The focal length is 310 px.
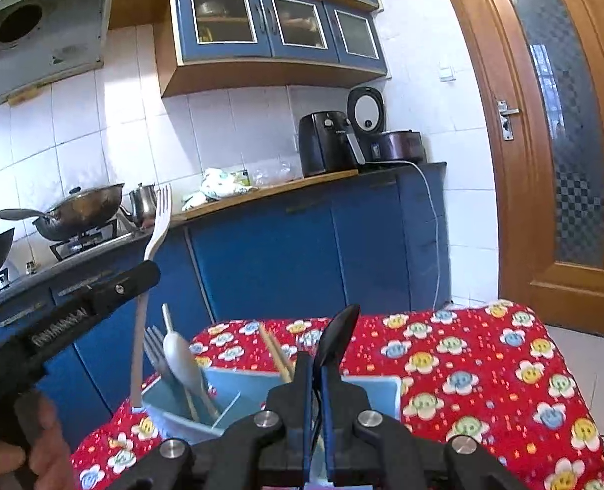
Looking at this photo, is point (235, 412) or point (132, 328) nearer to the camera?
point (235, 412)

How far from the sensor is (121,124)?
3.316ft

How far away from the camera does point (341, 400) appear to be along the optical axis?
85 millimetres

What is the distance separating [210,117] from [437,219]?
3.799ft

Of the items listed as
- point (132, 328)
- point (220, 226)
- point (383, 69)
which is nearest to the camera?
point (132, 328)

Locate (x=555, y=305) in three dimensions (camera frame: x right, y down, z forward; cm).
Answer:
(116.5, 23.6, 102.1)

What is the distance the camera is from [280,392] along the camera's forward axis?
0.090 metres

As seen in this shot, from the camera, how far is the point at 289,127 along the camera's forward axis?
145.7 centimetres

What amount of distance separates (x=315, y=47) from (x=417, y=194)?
80.3cm

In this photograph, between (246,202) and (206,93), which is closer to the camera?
(246,202)

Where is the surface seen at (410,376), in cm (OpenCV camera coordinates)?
(12.2, 14.6, 30.4)

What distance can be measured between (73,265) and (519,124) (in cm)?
159.8

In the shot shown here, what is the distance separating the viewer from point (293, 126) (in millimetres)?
1467

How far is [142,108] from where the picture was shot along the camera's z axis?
105.2 centimetres

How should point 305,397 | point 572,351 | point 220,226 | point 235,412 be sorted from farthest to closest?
point 572,351, point 220,226, point 235,412, point 305,397

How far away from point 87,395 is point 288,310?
644 mm

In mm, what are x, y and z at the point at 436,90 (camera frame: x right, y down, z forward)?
(645, -788, 1272)

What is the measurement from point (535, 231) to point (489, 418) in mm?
1225

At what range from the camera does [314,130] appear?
121.9 cm

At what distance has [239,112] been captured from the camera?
130.1cm

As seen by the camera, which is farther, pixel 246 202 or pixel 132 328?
pixel 246 202

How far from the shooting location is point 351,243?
1.063 metres

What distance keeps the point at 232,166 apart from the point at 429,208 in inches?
36.39
